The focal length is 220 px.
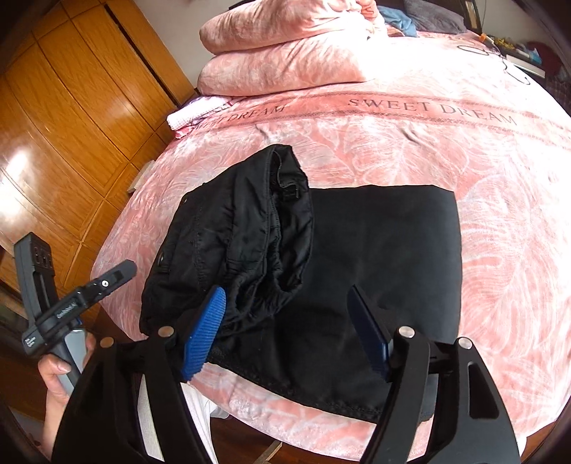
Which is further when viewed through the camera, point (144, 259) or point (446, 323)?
point (144, 259)

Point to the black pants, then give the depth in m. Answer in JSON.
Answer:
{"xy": [374, 271], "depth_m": 0.161}

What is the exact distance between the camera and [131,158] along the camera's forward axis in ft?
4.619

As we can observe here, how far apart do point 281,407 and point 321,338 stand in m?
0.093

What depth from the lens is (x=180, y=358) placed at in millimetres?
63

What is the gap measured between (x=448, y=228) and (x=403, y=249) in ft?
0.157

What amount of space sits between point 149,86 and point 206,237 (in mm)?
2175

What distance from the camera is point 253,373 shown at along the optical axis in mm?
180

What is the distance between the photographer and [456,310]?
130 millimetres

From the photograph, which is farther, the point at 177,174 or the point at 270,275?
the point at 177,174

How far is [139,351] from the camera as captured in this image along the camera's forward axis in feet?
0.202

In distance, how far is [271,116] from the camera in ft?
1.655

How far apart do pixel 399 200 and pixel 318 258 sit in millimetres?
91

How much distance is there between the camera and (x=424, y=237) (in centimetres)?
15.5

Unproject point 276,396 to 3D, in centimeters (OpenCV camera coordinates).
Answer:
(-1.0, 16.6, 18.1)

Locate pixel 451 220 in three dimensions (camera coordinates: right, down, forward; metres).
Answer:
(0.145, -0.013, 0.152)

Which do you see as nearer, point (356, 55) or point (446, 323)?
point (446, 323)

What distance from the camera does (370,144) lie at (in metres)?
0.322

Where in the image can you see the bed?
(499,178)
